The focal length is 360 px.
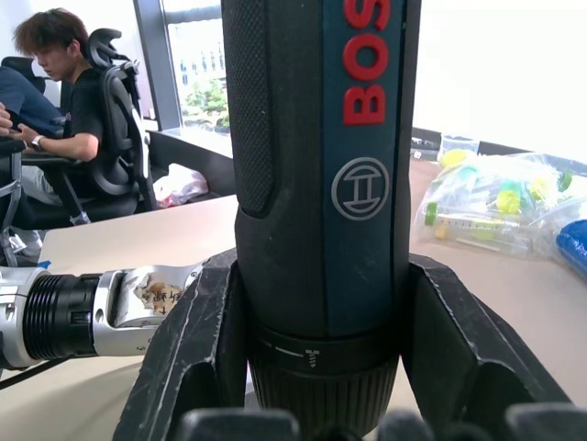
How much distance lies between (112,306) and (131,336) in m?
0.025

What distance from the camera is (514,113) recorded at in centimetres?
74.0

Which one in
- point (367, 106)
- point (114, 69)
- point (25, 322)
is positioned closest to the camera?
point (367, 106)

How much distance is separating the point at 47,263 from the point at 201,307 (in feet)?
1.711

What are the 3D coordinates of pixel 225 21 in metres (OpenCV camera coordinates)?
(-0.012, -0.035, 0.064)

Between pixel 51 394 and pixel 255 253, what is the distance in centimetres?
32.8

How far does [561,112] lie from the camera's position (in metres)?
0.668

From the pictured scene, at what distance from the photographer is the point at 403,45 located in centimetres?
6.0

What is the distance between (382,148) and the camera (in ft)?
0.207

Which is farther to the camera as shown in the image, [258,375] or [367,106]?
[258,375]

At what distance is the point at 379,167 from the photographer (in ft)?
0.209

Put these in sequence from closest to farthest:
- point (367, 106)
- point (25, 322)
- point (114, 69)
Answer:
point (367, 106), point (25, 322), point (114, 69)

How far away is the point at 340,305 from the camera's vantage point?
0.229 ft

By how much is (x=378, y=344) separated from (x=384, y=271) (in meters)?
0.017

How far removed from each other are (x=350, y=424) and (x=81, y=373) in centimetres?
32.0

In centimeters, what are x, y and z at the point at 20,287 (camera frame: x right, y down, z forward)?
(-16.9, 4.3, 22.2)

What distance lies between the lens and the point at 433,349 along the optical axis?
0.223ft

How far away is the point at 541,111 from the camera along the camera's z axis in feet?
2.287

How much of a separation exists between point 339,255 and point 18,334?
0.235 m

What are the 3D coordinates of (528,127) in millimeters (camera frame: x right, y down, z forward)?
(468, -180, 719)

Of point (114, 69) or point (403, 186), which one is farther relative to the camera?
point (114, 69)

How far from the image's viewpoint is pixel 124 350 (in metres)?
0.230

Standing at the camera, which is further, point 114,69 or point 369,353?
point 114,69
